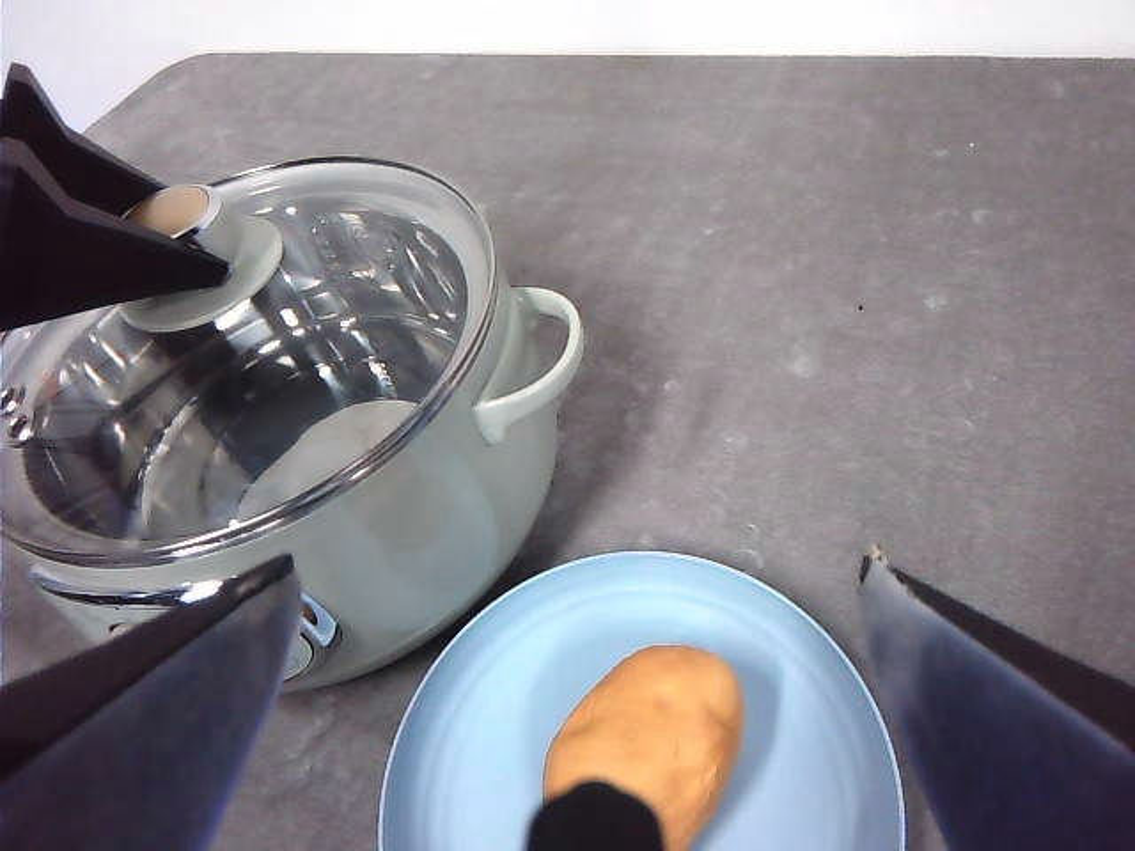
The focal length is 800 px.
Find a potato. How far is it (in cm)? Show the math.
Position in the image: (648, 734)
Opposite edges: (578, 704), (731, 770)
Size in the image = sqrt((731 - 578)**2 + (770 - 704)**2) = 167 px
Actual size ~ 6.0 cm
Distance = focal length * actual size / size in the image = 800 * 6.0 / 167 = 28.7 cm
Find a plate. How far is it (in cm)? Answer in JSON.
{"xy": [816, 711], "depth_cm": 33.3}
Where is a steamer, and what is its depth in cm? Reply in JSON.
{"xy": [446, 515], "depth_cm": 32.8}
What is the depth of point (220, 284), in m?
0.32
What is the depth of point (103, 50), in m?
0.93
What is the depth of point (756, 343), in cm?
47.7
